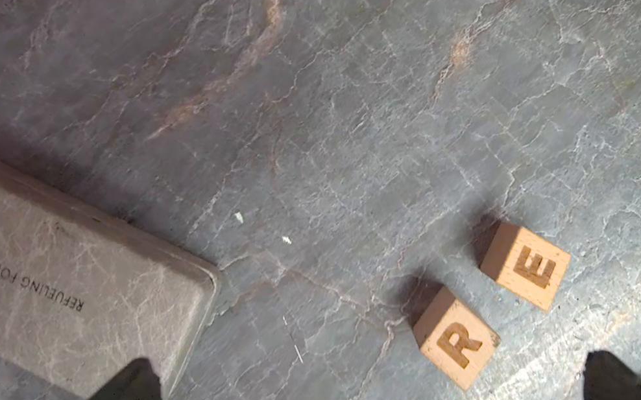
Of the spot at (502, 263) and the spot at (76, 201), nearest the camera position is the spot at (502, 263).
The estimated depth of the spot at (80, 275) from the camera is nine inches.
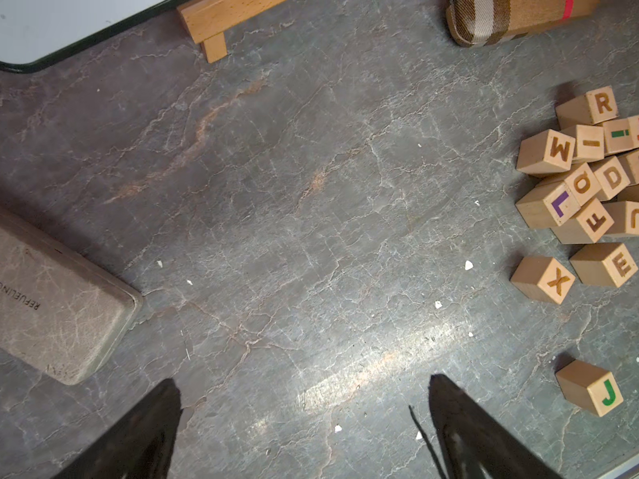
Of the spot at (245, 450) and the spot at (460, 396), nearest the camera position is the spot at (460, 396).
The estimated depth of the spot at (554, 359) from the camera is twelve inches.
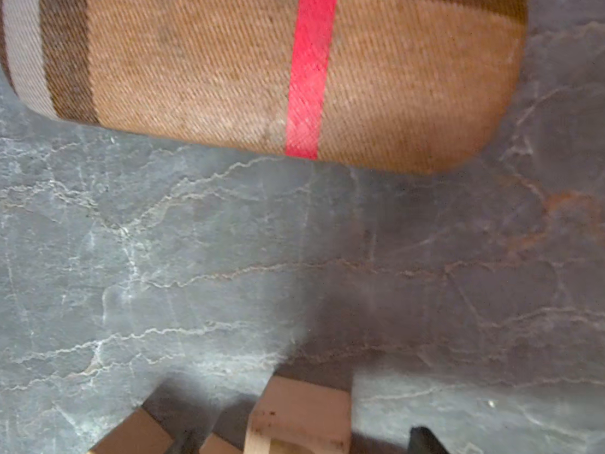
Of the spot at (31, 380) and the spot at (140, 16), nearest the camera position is the spot at (140, 16).
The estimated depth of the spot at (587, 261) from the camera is five inches.
